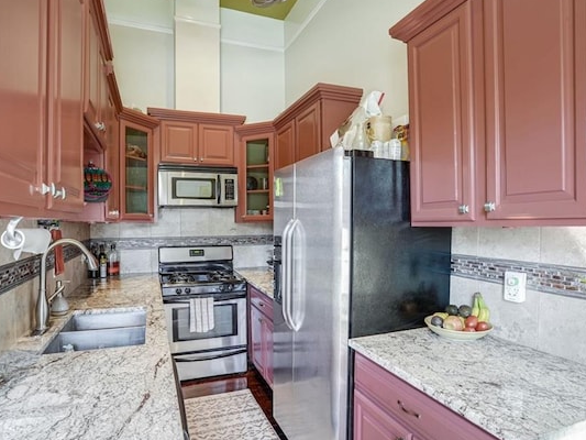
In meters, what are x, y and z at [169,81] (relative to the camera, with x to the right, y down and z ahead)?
(-1.30, -1.46, 3.56)

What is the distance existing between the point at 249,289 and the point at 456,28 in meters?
2.54

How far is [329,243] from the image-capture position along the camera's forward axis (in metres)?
1.67

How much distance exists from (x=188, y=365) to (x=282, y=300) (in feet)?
4.63

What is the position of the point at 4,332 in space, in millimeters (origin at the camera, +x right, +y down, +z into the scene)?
(-1152, 451, 1345)

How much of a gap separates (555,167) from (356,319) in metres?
1.00

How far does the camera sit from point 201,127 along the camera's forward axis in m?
3.35

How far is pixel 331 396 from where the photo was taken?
65.4 inches

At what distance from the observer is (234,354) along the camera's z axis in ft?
10.3

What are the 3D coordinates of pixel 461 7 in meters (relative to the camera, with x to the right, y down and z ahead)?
(0.67, -0.85, 1.35)

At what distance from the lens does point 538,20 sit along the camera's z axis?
1.09 m

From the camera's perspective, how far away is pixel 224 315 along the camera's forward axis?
3099mm

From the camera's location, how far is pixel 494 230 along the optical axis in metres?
1.62

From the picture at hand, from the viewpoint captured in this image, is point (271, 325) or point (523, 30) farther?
point (271, 325)

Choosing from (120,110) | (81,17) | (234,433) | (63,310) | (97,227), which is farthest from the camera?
(97,227)

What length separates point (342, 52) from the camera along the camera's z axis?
9.08 feet

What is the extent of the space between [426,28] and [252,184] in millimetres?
2310

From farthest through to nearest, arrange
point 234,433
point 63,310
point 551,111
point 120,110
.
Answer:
point 120,110 → point 234,433 → point 63,310 → point 551,111

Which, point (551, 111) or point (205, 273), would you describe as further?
point (205, 273)

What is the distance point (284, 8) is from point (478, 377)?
3846 millimetres

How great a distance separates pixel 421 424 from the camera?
1190mm

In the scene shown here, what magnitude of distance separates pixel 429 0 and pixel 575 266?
123 cm

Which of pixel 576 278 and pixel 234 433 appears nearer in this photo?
pixel 576 278
